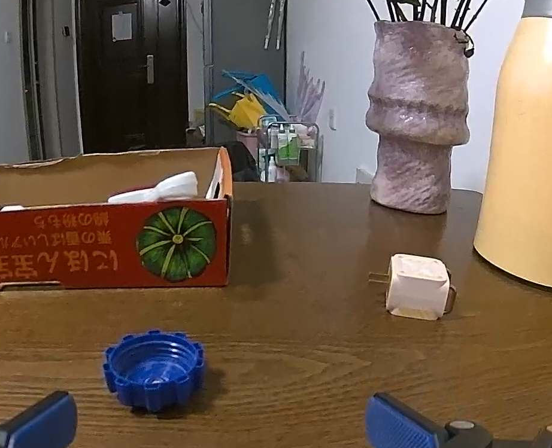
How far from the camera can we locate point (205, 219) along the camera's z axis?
1.039ft

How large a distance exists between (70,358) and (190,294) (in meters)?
0.11

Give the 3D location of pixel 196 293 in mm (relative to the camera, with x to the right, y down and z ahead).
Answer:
(-59, 52, 326)

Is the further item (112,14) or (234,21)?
(112,14)

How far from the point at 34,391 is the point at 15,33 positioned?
353.5 cm

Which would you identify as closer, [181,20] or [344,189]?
[344,189]

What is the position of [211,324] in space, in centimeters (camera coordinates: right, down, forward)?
(-4.2, 6.6, 28.8)

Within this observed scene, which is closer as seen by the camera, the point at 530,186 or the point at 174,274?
the point at 174,274

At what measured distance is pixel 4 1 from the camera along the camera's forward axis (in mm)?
2505

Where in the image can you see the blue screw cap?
[154,371]

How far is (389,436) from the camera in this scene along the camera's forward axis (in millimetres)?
113

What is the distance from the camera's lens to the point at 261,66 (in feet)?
9.71

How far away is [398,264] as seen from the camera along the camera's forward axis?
1.041ft

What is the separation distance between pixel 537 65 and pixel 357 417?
1.108ft

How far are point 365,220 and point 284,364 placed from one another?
295 mm

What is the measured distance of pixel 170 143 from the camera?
4.73m

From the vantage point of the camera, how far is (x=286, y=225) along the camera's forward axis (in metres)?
0.48

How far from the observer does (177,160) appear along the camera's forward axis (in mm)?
522
